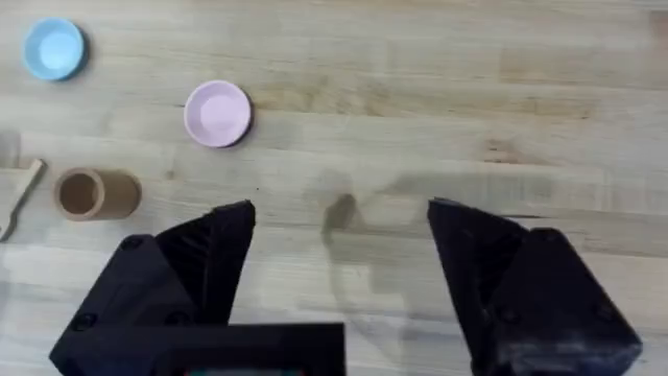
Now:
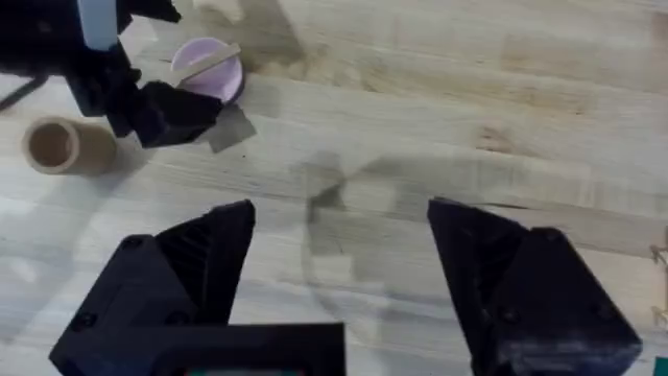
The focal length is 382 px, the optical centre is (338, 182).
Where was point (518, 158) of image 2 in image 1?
[527, 167]
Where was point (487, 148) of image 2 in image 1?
[495, 161]
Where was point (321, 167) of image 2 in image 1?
[333, 193]
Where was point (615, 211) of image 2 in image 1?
[635, 213]
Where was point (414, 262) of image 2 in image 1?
[433, 280]
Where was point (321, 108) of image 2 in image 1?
[328, 136]
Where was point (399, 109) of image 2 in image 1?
[403, 130]
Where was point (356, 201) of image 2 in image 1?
[369, 223]
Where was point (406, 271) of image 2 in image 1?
[426, 289]
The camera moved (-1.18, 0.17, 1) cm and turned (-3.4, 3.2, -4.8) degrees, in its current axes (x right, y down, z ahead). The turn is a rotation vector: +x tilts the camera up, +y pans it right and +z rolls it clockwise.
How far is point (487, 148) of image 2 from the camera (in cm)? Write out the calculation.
Match in image 1: (495, 161)
Lens distortion: small
Without the rotation = (495, 161) rotated by (3.4, -3.2, 4.8) degrees = (473, 151)
Shift in x = 473 - 487 = -14 px
Pixels from centre = 473 - 338 = 135 px
Depth = (focal length · move right - pixels from centre · move ahead) / shift = (382 · (-1.18) - 135 · 1) / (-14) = (-450.76 - 135) / (-14) = -585.76 / (-14) = 41.8 cm
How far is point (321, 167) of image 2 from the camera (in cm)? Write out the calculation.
Match in image 1: (333, 193)
Lens distortion: small
Without the rotation = (333, 193) rotated by (3.4, -3.2, 4.8) degrees = (312, 169)
Shift in x = 312 - 321 = -9 px, too small to triangulate
Depth by eye ≈ 42.9 cm
